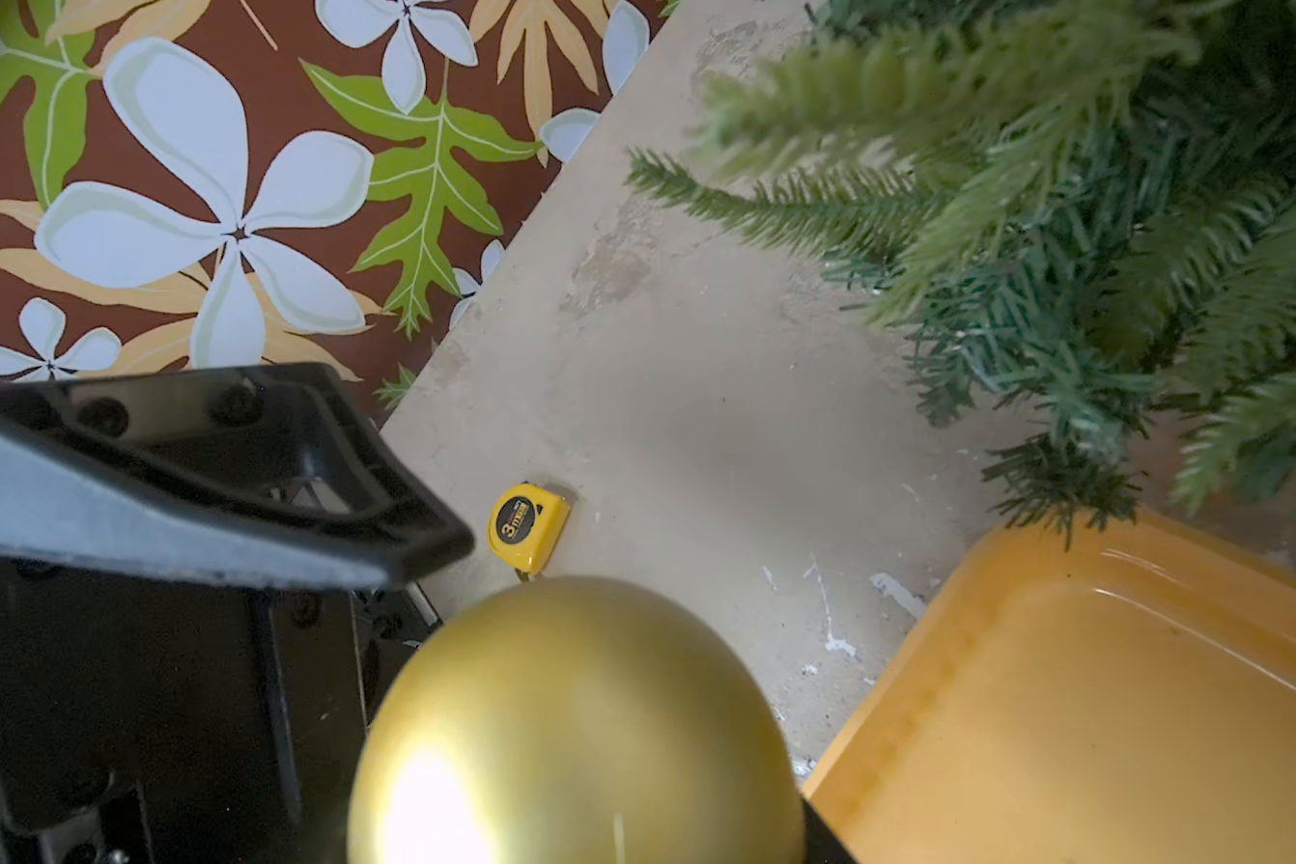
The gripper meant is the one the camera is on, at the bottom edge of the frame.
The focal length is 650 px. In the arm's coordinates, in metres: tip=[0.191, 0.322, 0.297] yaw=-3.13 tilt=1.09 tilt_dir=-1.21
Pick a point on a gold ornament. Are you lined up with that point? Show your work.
Gold ornament: pixel (575, 824)
Where the gripper would land if lowered straight down: (572, 834)
Gap right in the picture ≈ 0.020 m
Gap up in the picture ≈ 0.000 m
Picture right, in the arm's axes = (cos(yaw), sin(yaw)) = (cos(-3.13), sin(-3.13)) = (-1.000, -0.012)
Picture up, in the arm's axes = (-sin(yaw), cos(yaw)) = (0.012, -1.000)
Move = gap right × picture right + gap up × picture up = 0.020 × (-1.000, -0.012) + 0.000 × (0.012, -1.000) = (-0.020, 0.000) m
Target = tip + move = (0.191, 0.322) + (-0.020, 0.000) = (0.171, 0.322) m
Length of the move = √((-0.020)² + 0.000²) = 0.02000 m
Lined up (within 0.02 m)? 0.02000 ≥ 0.02, so no
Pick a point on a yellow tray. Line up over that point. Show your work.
Yellow tray: pixel (1154, 781)
Where the gripper would land if lowered straight down: (572, 834)
Gap right in the picture ≈ 0.098 m
Gap up in the picture ≈ 0.024 m
Picture right, in the arm's axes = (cos(yaw), sin(yaw)) = (cos(-3.13), sin(-3.13)) = (-1.000, -0.012)
Picture up, in the arm's axes = (-sin(yaw), cos(yaw)) = (0.012, -1.000)
Move = gap right × picture right + gap up × picture up = 0.098 × (-1.000, -0.012) + 0.024 × (0.012, -1.000) = (-0.098, -0.025) m
Target = tip + move = (0.191, 0.322) + (-0.098, -0.025) = (0.093, 0.297) m
Length of the move = √((-0.098)² + (-0.025)²) = 0.101 m
Lined up before moving (within 0.02 m)? 0.101 ≥ 0.02, so no
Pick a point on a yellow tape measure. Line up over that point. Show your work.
Yellow tape measure: pixel (529, 515)
Where the gripper would land if lowered straight down: (572, 834)
Gap right in the picture ≈ -0.204 m
Gap up in the picture ≈ 0.202 m
Picture right, in the arm's axes = (cos(yaw), sin(yaw)) = (cos(-3.13), sin(-3.13)) = (-1.000, -0.012)
Picture up, in the arm's axes = (-sin(yaw), cos(yaw)) = (0.012, -1.000)
Move = gap right × picture right + gap up × picture up = -0.204 × (-1.000, -0.012) + 0.202 × (0.012, -1.000) = (0.206, -0.200) m
Target = tip + move = (0.191, 0.322) + (0.206, -0.200) = (0.397, 0.122) m
Length of the move = √(0.206² + (-0.200)²) = 0.287 m
Lined up before moving (within 0.02 m)? 0.287 ≥ 0.02, so no
